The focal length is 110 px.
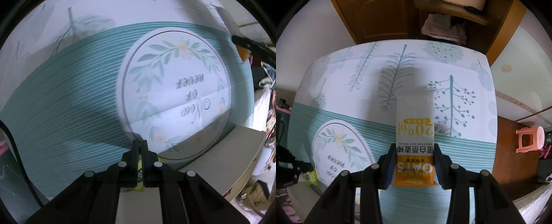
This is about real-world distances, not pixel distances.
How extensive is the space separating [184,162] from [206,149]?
0.059 meters

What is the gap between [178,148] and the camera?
17.4 cm

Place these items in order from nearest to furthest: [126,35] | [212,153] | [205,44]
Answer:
[126,35], [205,44], [212,153]

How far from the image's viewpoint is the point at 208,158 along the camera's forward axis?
16.5 cm

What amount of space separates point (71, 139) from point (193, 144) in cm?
21.1

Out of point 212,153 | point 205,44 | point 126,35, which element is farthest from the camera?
point 212,153

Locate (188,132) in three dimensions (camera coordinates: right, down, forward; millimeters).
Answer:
(90, 27, 170)

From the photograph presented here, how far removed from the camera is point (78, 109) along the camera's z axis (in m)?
0.129

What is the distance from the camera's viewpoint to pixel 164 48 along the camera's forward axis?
134 millimetres

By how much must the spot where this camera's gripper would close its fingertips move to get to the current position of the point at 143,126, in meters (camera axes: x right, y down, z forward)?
(0.010, -0.021, 0.026)

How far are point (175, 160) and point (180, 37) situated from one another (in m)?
0.221

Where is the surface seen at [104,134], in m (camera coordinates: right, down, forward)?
(-0.047, 0.026, 0.146)

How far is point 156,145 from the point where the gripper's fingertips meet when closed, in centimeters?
4.9

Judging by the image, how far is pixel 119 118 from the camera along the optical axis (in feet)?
0.473

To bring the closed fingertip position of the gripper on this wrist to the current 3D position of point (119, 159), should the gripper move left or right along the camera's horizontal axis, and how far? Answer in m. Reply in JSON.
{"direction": "left", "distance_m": 0.029}

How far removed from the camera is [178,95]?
0.154 meters

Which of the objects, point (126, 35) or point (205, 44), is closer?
point (126, 35)

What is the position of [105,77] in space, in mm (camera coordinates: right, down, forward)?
(-41, -51, 125)

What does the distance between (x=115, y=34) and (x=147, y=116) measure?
0.416 feet

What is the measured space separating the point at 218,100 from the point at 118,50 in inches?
7.91

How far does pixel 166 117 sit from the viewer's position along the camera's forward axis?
0.521ft

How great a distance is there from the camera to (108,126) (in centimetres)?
14.3

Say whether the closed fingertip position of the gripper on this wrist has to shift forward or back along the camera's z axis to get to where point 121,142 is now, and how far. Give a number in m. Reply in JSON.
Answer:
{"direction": "forward", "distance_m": 0.022}

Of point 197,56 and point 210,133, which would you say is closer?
point 197,56

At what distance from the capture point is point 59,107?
122 millimetres

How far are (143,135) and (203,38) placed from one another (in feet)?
0.705

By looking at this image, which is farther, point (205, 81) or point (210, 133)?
point (210, 133)
